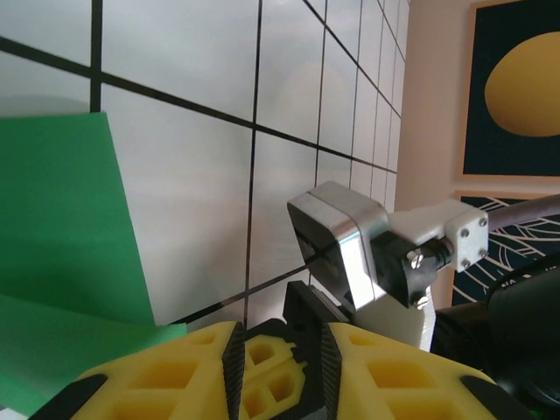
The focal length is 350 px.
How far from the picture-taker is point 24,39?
0.096m

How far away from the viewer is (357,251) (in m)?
0.132

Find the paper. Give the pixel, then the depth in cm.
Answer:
[61, 237], 10.9 cm

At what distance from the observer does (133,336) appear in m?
0.132

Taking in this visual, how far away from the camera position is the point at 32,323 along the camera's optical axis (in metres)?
0.103

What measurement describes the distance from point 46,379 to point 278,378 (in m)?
0.079

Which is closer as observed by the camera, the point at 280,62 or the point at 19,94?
the point at 19,94

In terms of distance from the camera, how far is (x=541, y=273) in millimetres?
166

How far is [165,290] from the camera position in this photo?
152mm

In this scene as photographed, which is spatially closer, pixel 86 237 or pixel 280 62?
pixel 86 237

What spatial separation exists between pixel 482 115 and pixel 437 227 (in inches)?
23.93

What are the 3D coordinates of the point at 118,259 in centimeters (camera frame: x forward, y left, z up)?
(12.8, 5.9, -1.8)

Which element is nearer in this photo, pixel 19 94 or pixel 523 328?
pixel 19 94

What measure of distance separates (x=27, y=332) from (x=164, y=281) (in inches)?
2.17

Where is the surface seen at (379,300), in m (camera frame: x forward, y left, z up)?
(0.157, -0.046, -0.040)

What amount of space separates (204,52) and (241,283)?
12.5 centimetres

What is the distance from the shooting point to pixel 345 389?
66 mm

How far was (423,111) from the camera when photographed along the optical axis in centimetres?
66.0
